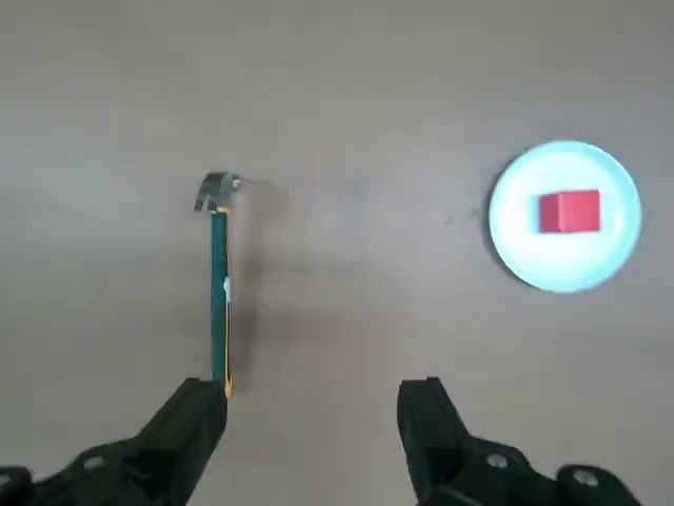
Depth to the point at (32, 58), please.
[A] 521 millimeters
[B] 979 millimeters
A
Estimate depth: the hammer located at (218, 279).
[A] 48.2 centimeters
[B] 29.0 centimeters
A
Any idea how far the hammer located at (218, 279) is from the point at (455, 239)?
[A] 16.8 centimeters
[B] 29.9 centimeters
B
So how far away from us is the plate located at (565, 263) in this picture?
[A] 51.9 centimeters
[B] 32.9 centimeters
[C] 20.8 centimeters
A
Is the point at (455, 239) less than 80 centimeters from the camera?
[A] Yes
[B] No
A
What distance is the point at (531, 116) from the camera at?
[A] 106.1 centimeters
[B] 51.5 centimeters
B
